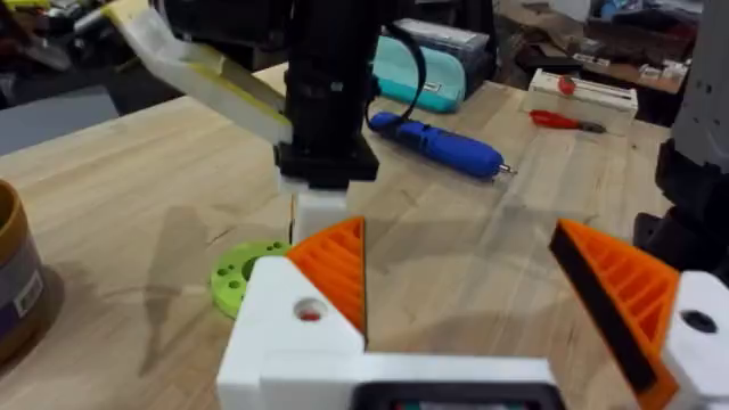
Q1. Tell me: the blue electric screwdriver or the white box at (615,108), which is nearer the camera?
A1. blue electric screwdriver

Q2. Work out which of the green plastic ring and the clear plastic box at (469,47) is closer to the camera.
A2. green plastic ring

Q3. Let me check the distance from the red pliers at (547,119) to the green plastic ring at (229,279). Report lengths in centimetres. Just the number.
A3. 63.5

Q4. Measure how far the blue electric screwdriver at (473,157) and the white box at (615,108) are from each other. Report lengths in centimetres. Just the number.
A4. 36.6

